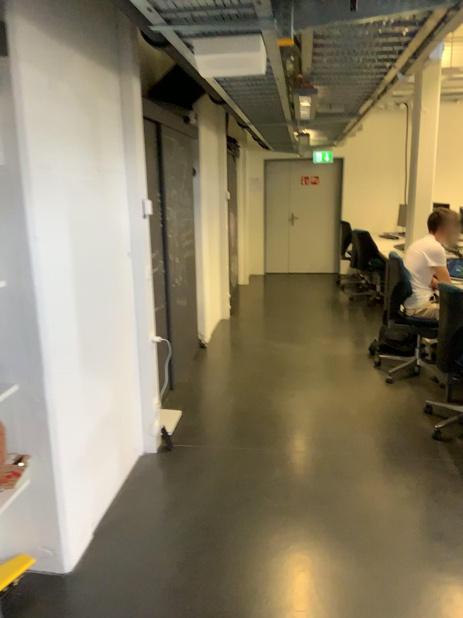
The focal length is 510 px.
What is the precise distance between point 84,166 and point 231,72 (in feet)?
2.49

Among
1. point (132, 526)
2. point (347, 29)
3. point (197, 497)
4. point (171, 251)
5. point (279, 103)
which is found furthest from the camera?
point (171, 251)

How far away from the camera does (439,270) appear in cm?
401

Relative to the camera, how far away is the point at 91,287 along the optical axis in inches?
93.4

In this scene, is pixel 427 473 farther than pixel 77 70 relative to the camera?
Yes

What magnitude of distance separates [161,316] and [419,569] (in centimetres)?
239

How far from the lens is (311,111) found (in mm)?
3846

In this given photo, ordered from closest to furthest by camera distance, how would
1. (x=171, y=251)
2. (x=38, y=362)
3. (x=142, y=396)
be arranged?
(x=38, y=362), (x=142, y=396), (x=171, y=251)

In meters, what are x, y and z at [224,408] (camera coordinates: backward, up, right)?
(-3.75, -0.77, -0.05)

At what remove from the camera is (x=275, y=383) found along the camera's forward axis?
4207mm

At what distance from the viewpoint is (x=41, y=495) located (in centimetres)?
213

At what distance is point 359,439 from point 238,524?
3.64 feet

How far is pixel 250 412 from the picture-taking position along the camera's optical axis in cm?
367

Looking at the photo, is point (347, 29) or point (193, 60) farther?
point (193, 60)

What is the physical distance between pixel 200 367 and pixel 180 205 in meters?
1.44

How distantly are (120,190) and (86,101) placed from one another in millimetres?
547

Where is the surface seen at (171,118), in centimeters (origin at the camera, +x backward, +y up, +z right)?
(-380, 136, -44)

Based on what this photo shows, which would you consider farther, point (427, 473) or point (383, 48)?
point (427, 473)

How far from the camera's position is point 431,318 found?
13.3ft

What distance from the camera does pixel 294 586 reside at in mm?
2068

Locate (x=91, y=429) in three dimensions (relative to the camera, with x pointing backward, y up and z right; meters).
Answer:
(-2.39, -0.59, -0.65)

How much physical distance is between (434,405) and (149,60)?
2898mm

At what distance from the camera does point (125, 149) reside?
2.77m
